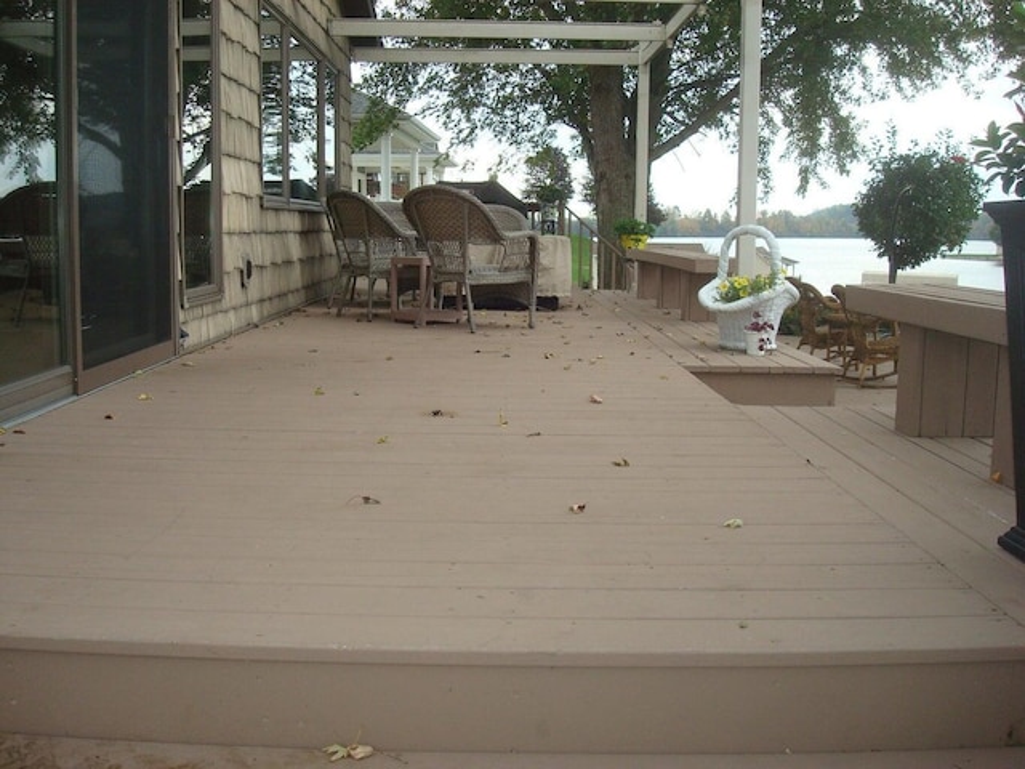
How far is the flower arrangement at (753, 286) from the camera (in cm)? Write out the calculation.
Opposite edges: (717, 291), (778, 282)
True size ≈ 34.3 cm
Size in pixels = √((778 − 717)² + (291 − 282)²) = 62 px
Focal length ≈ 1130 px
Depth = focal length × true size ÷ size in pixels = 1130 × 34.3 ÷ 62 = 625.1 cm
